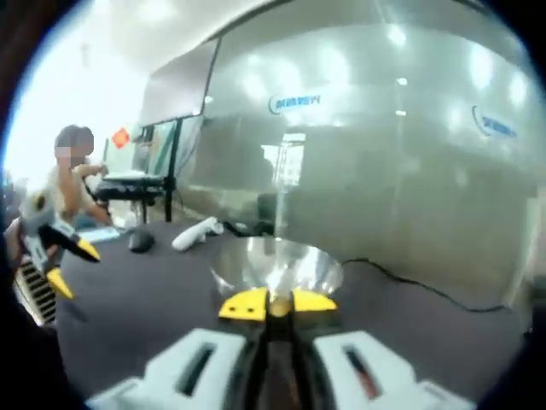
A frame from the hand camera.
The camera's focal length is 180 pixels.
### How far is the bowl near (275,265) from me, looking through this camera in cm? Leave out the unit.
32

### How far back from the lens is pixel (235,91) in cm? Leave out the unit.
82

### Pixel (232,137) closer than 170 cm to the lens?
yes

